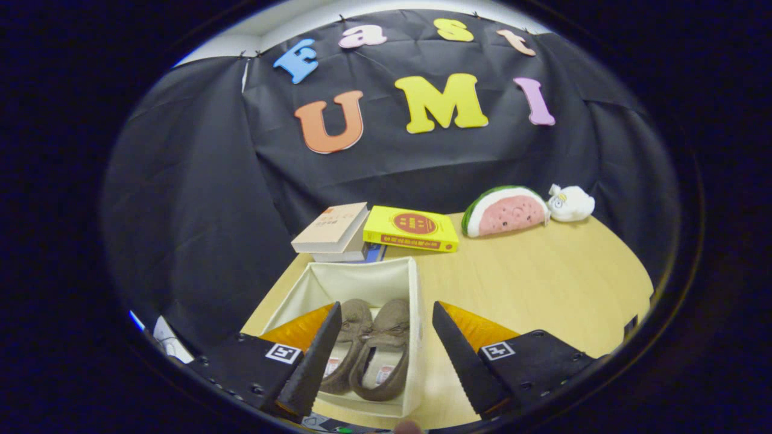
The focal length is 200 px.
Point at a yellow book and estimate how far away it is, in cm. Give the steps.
Location: (406, 228)
Opposite edges: (366, 223), (456, 234)
Span in the image = sqrt((456 - 366)^2 + (234 - 223)^2) = 91 px
Real span: about 26.6 cm
Distance = focal length * real span / span in the image = 200 * 26.6 / 91 = 58.5 cm
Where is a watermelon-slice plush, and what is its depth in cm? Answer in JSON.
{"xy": [510, 208], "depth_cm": 51.6}
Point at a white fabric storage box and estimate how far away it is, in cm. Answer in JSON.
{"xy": [376, 282], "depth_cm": 30.9}
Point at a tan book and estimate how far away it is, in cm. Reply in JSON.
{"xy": [328, 234], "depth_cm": 54.5}
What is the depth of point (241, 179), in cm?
73.5
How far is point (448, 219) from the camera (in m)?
0.64
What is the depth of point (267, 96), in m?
0.65
